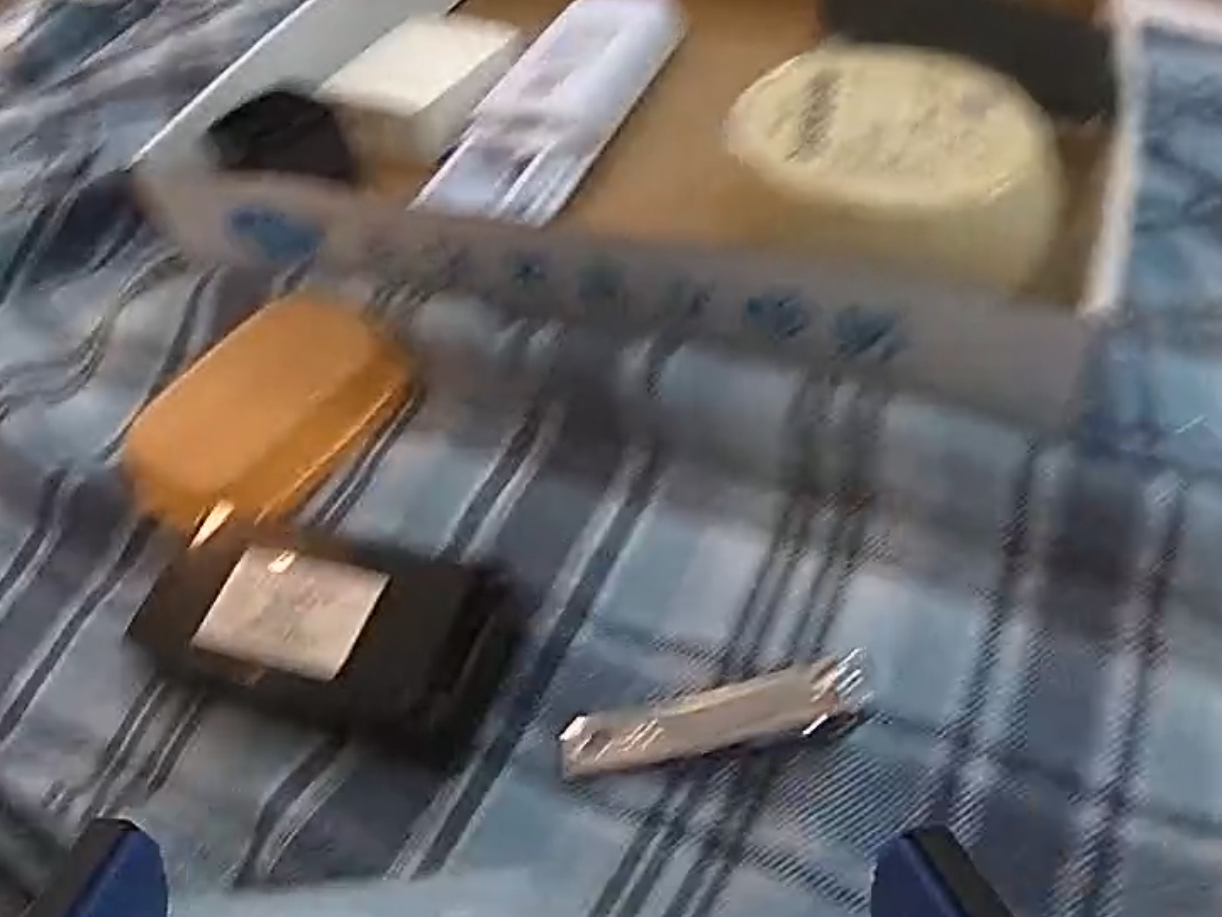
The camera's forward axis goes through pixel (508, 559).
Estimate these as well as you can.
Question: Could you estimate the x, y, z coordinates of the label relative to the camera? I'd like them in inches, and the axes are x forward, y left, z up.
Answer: (7.0, 1.2, -0.5)

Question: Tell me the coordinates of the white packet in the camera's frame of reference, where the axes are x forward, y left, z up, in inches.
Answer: (10.5, -0.6, 4.8)

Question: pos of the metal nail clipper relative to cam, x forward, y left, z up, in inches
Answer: (6.5, -1.3, -1.1)

